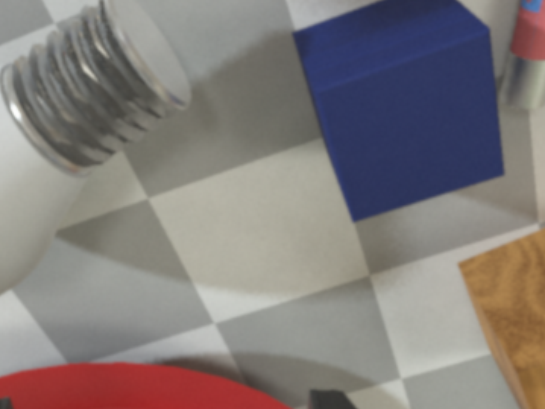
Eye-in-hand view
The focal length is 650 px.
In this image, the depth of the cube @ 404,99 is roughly 12.5 centimeters.
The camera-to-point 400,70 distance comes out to 12.1 centimeters.
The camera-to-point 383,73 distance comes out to 12.1 centimeters.
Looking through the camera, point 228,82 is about 15.3 centimeters away.
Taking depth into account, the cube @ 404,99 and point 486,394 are 14.2 centimeters apart.
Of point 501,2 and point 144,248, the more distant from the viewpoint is point 144,248.
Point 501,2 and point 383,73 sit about 4.7 centimeters from each other.
